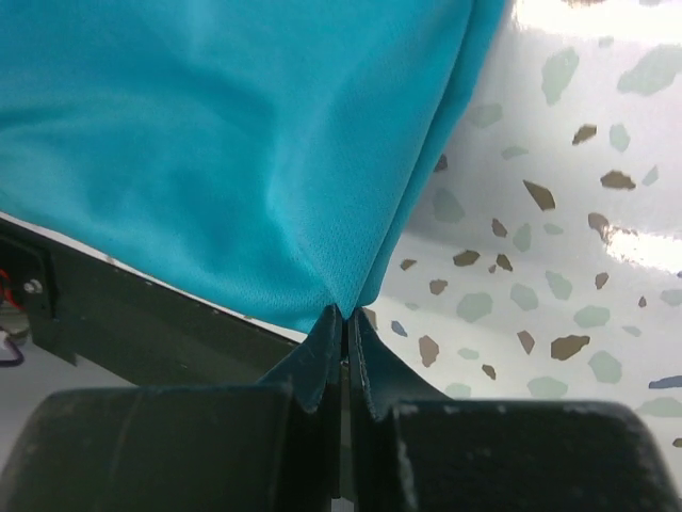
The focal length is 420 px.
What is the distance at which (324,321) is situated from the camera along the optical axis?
0.395 ft

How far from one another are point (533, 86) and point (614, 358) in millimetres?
136

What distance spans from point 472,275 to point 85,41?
0.22 m

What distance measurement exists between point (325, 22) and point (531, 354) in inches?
7.62

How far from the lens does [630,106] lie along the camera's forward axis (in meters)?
0.17

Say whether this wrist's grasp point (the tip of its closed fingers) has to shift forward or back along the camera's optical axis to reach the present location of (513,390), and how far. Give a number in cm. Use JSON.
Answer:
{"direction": "back", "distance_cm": 11.6}

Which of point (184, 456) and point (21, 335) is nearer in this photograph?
point (184, 456)

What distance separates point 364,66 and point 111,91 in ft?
0.41

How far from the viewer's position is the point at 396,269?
0.24 meters

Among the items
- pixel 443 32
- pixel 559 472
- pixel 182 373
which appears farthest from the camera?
pixel 182 373

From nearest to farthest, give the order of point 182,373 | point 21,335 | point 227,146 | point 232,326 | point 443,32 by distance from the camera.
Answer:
point 443,32
point 227,146
point 232,326
point 182,373
point 21,335

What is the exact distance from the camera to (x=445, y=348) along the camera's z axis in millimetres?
242

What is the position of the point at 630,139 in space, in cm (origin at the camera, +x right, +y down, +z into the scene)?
(11.8, -5.2, 17.4)

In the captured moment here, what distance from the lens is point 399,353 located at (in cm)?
25.6

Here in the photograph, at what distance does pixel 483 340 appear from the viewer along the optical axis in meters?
0.23

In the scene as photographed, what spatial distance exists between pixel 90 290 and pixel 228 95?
0.26 meters

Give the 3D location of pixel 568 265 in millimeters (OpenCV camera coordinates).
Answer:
(105, 1, 200)

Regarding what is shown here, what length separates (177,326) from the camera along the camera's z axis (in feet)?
1.08

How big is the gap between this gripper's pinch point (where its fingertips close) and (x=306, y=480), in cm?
9.6

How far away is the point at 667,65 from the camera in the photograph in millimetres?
162

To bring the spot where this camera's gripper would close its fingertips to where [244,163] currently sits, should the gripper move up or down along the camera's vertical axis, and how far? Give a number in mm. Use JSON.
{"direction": "up", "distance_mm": 62}

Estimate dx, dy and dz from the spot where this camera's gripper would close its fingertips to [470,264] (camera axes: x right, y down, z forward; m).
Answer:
(0.065, -0.017, 0.071)

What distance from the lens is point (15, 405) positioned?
0.48m

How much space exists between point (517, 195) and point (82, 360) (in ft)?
1.37

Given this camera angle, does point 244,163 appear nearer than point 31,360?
Yes

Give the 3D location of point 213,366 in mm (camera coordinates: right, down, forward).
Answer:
(-106, 81, 325)

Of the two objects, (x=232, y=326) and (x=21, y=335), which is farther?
(x=21, y=335)
